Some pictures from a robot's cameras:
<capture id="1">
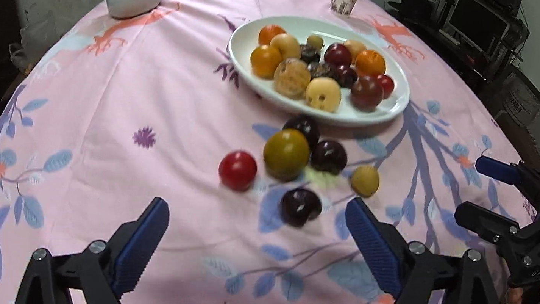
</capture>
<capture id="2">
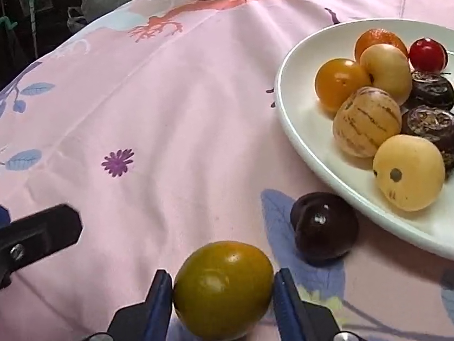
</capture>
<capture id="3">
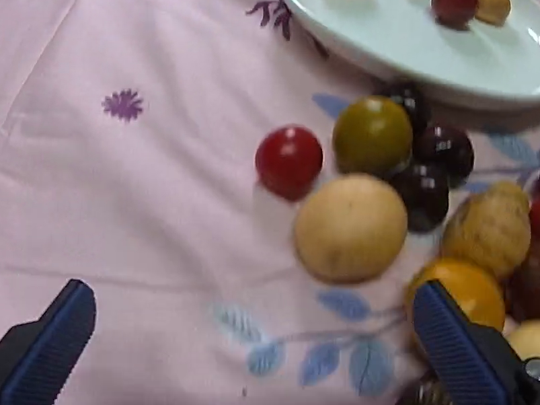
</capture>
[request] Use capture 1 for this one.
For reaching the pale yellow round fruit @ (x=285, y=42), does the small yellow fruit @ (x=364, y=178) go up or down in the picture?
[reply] up
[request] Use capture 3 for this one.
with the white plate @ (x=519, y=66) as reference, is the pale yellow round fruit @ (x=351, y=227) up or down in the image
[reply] down
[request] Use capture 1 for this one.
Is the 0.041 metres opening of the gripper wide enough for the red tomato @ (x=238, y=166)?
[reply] yes
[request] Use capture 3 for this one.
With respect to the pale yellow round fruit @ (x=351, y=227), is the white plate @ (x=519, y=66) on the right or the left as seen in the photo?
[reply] right
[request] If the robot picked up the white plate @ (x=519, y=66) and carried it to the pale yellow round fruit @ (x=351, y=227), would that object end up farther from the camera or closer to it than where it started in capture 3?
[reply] closer
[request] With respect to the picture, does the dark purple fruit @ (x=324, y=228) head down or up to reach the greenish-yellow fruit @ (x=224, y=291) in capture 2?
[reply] down
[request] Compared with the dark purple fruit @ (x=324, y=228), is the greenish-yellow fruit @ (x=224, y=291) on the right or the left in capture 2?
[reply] left
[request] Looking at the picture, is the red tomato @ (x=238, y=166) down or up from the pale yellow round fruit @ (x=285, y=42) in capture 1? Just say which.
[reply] down
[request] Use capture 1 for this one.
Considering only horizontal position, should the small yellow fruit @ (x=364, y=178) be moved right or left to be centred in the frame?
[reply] left
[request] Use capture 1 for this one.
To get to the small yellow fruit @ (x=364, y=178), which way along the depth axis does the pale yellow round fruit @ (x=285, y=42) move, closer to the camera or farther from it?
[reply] closer
